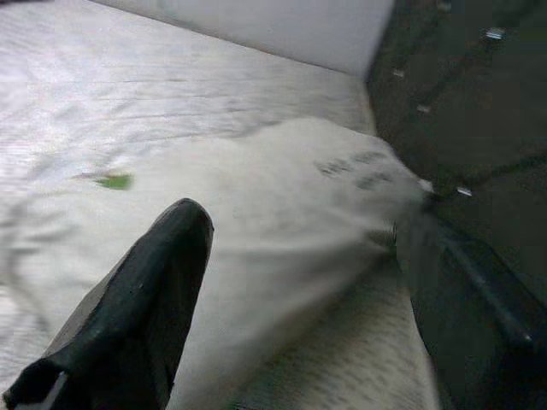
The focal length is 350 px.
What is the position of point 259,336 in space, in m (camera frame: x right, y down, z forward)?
(-0.013, 0.125, 0.323)

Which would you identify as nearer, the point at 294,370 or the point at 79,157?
the point at 294,370

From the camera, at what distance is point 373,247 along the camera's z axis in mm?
455

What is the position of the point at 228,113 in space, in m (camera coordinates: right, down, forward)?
(-0.116, -0.227, 0.892)

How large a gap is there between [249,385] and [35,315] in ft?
0.856

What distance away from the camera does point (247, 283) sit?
0.337 metres

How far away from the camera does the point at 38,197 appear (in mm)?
400

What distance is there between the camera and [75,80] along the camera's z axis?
2.766 ft

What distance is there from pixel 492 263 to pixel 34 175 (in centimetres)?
66.9

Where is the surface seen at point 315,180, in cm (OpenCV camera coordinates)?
(5.4, -2.7, 45.2)

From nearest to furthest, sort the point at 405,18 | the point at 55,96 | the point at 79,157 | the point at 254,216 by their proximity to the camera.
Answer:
the point at 254,216
the point at 79,157
the point at 55,96
the point at 405,18

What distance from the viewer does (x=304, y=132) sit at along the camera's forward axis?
55.7 centimetres

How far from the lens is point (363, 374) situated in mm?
439

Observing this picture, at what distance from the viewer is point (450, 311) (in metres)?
0.075

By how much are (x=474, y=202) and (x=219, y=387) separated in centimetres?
39.6

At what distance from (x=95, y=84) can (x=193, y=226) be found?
0.912 m

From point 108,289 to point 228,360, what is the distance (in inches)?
10.58

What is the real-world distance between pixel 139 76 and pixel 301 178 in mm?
701

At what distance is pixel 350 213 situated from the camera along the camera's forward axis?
446 mm

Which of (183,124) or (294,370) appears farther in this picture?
(183,124)

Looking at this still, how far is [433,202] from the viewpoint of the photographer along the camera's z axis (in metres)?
0.580

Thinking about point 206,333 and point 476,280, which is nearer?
point 476,280

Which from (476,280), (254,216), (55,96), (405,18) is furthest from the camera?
(405,18)
